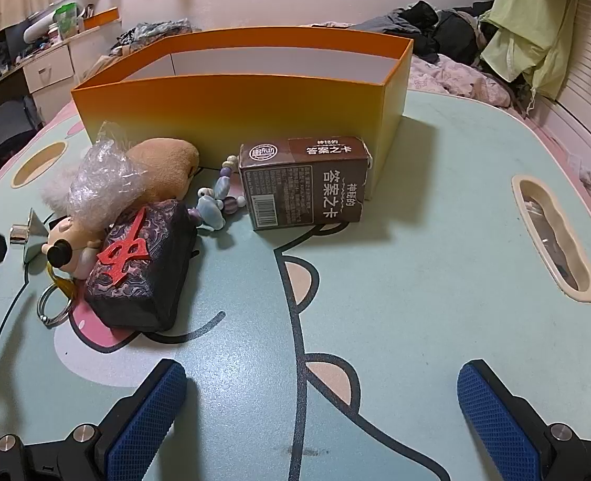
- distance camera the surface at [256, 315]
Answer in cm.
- 13.0 centimeters.
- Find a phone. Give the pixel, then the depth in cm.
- I can't spot any phone.
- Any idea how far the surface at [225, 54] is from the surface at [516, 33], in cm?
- 93.9 centimeters.
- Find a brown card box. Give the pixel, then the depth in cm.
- [306, 183], 14.1 centimeters
